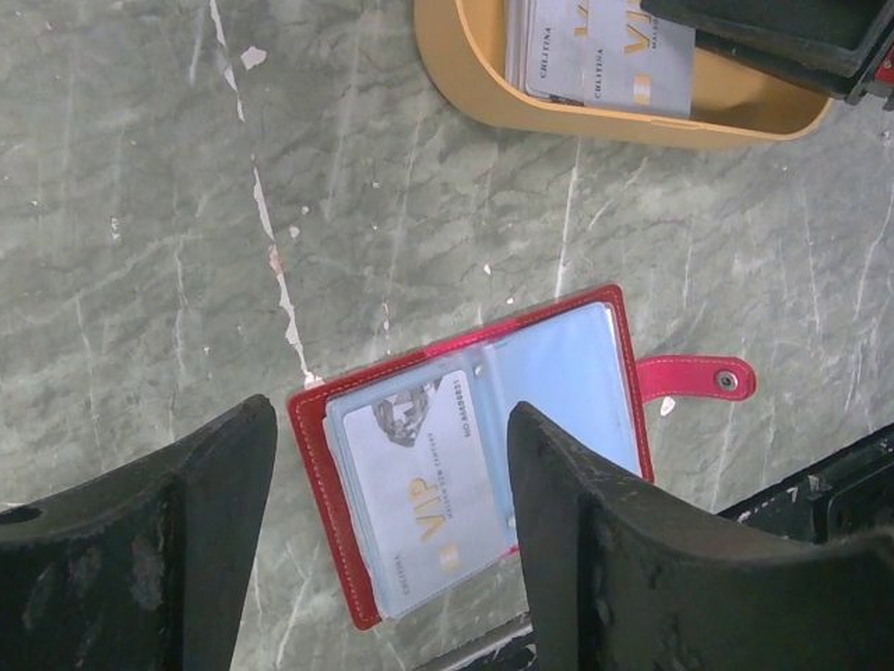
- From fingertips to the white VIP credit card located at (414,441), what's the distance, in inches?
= 3.5
